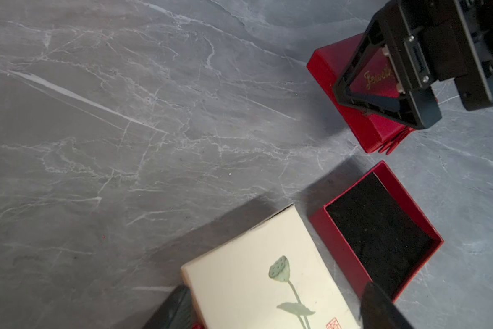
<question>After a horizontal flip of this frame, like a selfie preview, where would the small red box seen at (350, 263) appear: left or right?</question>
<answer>left</answer>
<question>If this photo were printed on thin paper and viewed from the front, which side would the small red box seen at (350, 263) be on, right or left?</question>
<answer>right</answer>
